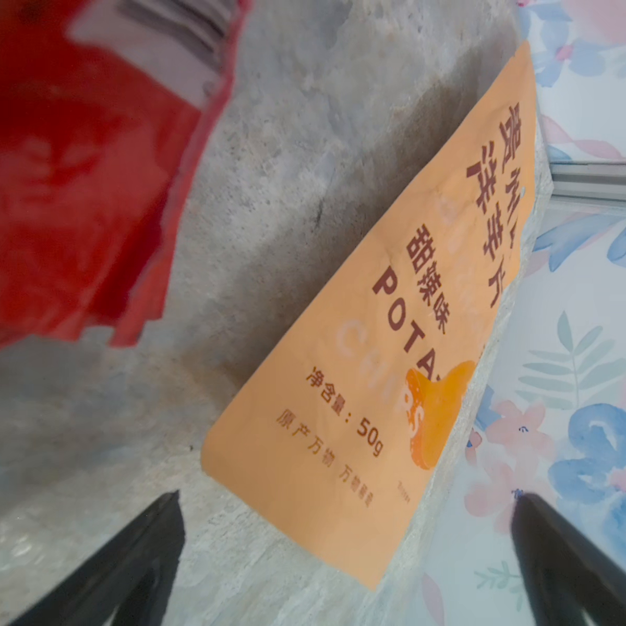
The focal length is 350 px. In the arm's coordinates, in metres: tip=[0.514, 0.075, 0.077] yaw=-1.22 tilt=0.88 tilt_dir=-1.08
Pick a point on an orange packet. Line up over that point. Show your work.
Orange packet: pixel (325, 442)
Where the gripper would land: (300, 470)
Gap right in the picture ≈ 0.011 m
Gap up in the picture ≈ 0.003 m
Picture right, in the arm's axes = (cos(yaw), sin(yaw)) = (cos(-1.22), sin(-1.22)) = (0.344, -0.939)
Picture up, in the arm's axes = (-sin(yaw), cos(yaw)) = (0.939, 0.344)
Move = gap right × picture right + gap up × picture up = 0.011 × (0.344, -0.939) + 0.003 × (0.939, 0.344) = (0.007, -0.009) m
Target = tip + move = (0.514, 0.075) + (0.007, -0.009) = (0.521, 0.066) m
Length of the move = √(0.007² + (-0.009)²) = 0.011 m
Lined up before the move (within 0.02 m)? 0.011 < 0.02, so yes
